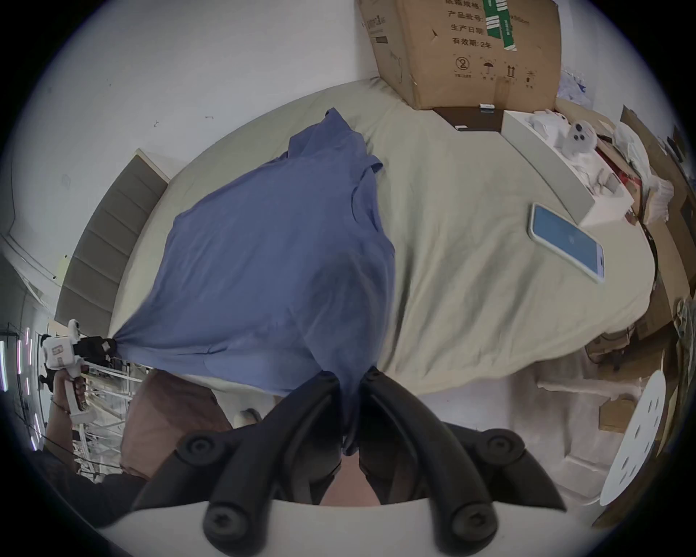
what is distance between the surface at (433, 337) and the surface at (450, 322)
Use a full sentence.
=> The surface at (433, 337) and the surface at (450, 322) are 0.025 metres apart.
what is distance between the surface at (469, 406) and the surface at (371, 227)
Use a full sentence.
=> The surface at (469, 406) and the surface at (371, 227) are 0.611 metres apart.
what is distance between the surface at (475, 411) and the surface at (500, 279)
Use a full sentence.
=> The surface at (475, 411) and the surface at (500, 279) are 0.527 metres apart.
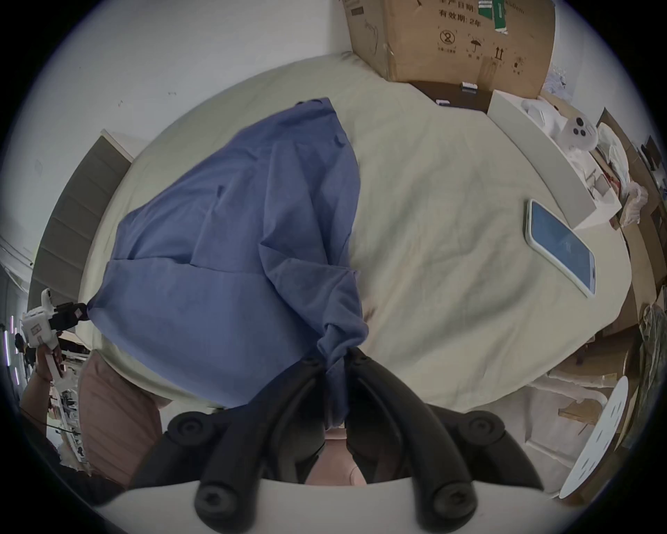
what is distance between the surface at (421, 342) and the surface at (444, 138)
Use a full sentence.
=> The surface at (421, 342) and the surface at (444, 138) are 0.272 metres apart.
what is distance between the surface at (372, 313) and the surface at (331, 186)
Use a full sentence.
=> The surface at (372, 313) and the surface at (331, 186) are 0.134 metres apart.
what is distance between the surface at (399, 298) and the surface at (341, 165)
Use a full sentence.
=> The surface at (399, 298) and the surface at (341, 165) are 0.158 metres apart.
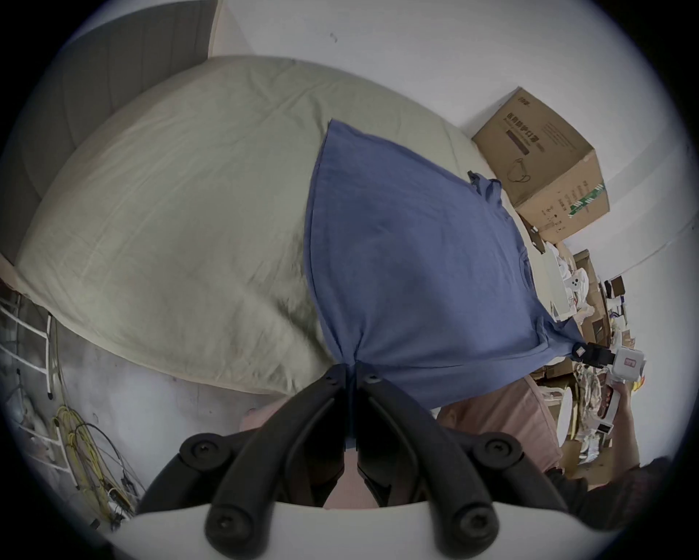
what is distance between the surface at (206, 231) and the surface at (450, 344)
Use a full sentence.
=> The surface at (206, 231) and the surface at (450, 344) are 0.328 metres apart.
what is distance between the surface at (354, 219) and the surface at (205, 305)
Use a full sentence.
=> The surface at (354, 219) and the surface at (205, 305) are 0.209 metres apart.
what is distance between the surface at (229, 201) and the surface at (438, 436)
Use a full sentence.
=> The surface at (229, 201) and the surface at (438, 436) are 0.287 metres apart.
